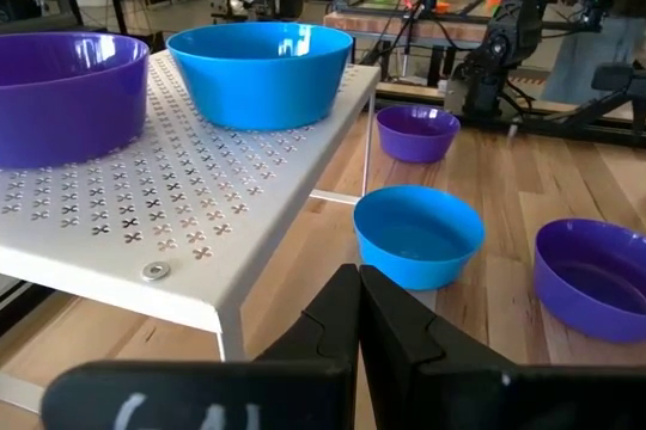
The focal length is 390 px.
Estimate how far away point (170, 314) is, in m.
0.144
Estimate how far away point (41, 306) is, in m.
0.327
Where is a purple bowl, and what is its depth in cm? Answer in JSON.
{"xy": [44, 90], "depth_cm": 17.4}
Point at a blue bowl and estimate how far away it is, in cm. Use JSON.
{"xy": [260, 67], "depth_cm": 21.6}
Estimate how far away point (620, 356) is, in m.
0.301
